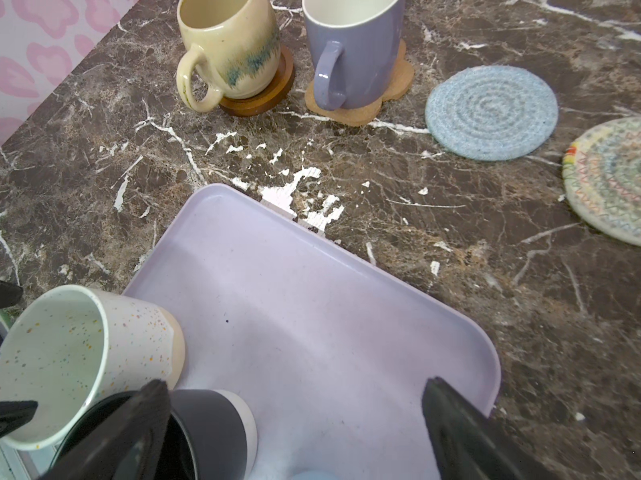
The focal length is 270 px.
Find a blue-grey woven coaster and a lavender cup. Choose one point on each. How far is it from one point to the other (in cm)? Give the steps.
Blue-grey woven coaster: pixel (492, 109), depth ~ 25.6 cm
Lavender cup: pixel (353, 29), depth ~ 21.5 cm
Difference in the image plane ~ 14.7 cm
Depth difference = 25.6 - 21.5 = 4.1 cm
Straight-line distance = sqrt(difference in the image plane**2 + depth difference**2) = sqrt(14.7**2 + 4.1**2) = 15.3 cm
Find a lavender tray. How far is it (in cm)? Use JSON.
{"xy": [310, 334], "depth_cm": 23.0}
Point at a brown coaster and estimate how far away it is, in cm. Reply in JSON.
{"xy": [246, 107], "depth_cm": 32.4}
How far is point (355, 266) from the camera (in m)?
0.237
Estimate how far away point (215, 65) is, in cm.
27.1
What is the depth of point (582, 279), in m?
0.201
